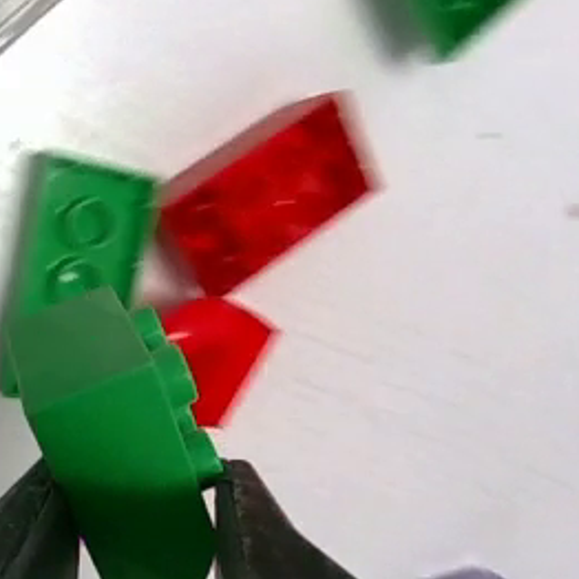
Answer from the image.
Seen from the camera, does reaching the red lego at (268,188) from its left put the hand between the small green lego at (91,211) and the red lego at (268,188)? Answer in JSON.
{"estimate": "yes"}

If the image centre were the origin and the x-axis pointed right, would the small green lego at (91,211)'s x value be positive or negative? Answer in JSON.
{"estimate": "negative"}

